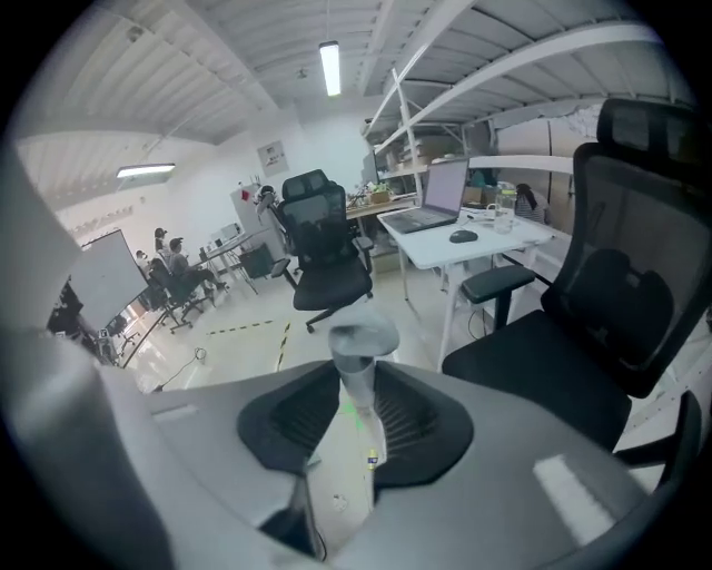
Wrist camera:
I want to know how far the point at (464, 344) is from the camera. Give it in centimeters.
97.3cm.
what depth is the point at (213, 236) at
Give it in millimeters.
2400mm.
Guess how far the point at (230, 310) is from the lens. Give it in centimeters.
201.6cm.
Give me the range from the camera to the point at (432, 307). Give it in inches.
52.4in.
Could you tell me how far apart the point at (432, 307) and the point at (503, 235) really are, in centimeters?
94.0cm.
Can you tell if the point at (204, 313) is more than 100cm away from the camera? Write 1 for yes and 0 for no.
1
